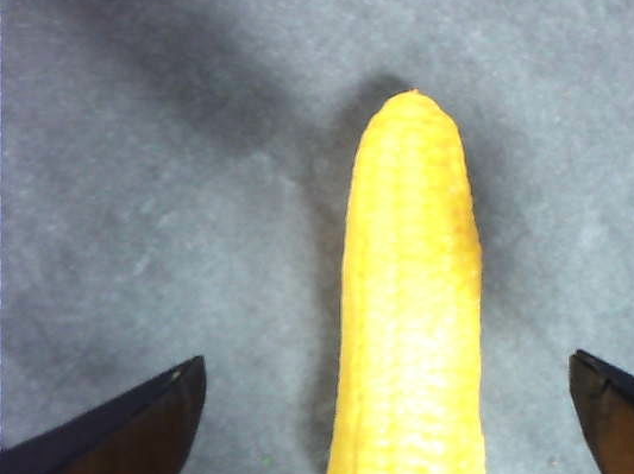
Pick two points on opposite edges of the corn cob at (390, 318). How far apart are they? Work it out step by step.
Actual span ≈ 4.0 cm
Opposite edges: (341, 318), (479, 318)
Span in pixels = 479 - 341 = 138 px
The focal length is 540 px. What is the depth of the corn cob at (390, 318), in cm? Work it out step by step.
Depth = focal length * actual span / span in pixels = 540 * 4.0 / 138 = 15.7 cm
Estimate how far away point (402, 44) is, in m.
0.18
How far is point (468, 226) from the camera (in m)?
0.15
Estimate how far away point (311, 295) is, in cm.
18.2
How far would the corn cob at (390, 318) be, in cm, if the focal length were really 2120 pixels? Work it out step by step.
Depth = focal length * actual span / span in pixels = 2120 * 4.0 / 138 = 61.4 cm
